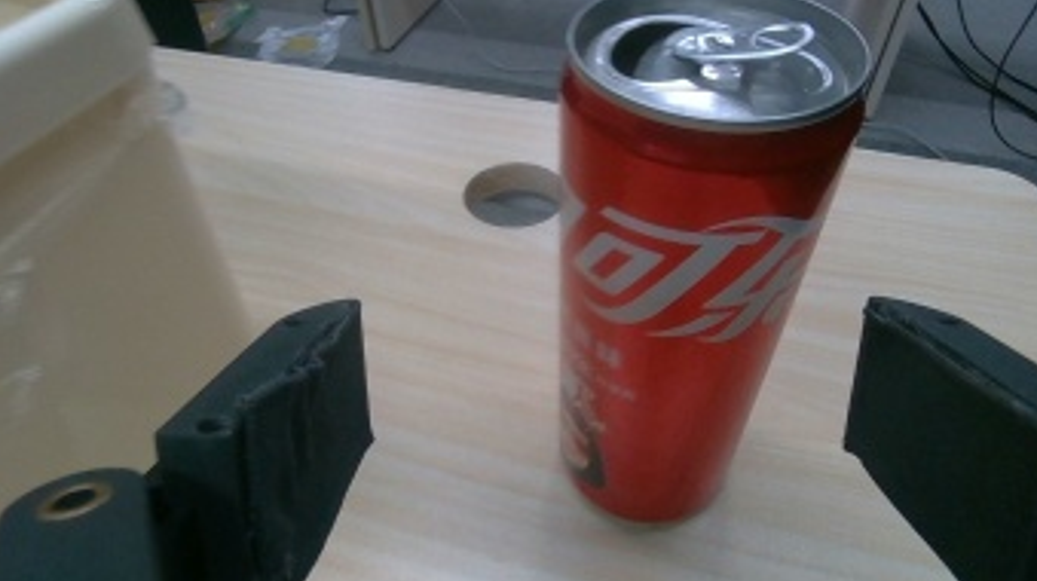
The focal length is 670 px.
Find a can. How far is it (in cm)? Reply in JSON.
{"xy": [717, 65], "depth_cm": 11.7}
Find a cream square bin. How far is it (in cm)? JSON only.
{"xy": [71, 322], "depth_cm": 14.6}
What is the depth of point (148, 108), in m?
0.15
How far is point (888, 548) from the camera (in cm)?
20.4
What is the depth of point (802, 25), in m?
0.12
